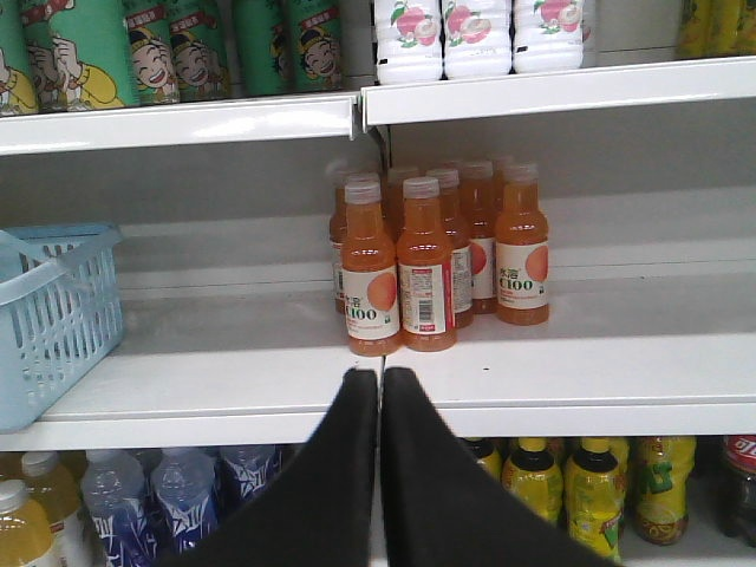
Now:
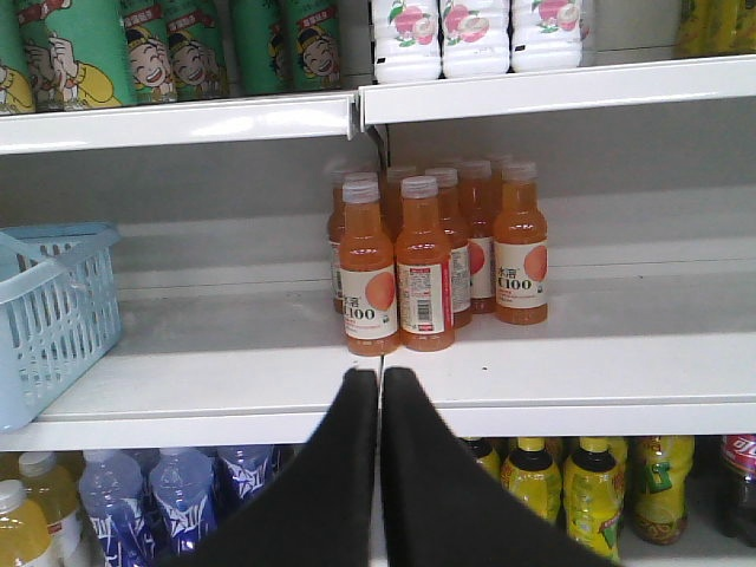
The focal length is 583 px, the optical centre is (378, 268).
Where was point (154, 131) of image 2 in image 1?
[157, 132]
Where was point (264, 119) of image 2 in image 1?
[266, 120]
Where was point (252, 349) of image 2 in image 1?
[254, 349]
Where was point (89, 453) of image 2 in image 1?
[91, 452]
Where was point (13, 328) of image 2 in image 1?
[16, 329]
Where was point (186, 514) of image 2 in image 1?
[188, 514]
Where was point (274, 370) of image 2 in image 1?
[276, 370]
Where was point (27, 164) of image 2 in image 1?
[30, 165]
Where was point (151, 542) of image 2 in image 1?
[153, 542]
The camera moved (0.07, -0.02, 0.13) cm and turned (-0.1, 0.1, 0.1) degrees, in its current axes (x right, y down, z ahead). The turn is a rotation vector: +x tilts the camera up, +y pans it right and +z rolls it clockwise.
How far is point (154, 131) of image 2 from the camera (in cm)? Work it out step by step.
Match in image 1: (157, 132)
Lens distortion: small
With the camera's turn undone = (157, 132) rotated by (0.1, -0.1, -0.1) degrees = (156, 131)
Parallax in x = 156 - 154 = 2 px, too small to triangulate
Estimated depth ≈ 48.9 cm
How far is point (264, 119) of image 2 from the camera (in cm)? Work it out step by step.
Match in image 1: (266, 120)
Lens distortion: small
With the camera's turn undone = (266, 120) rotated by (0.1, -0.1, -0.1) degrees = (265, 119)
Parallax in x = 265 - 264 = 1 px, too small to triangulate
Estimated depth ≈ 48.4 cm
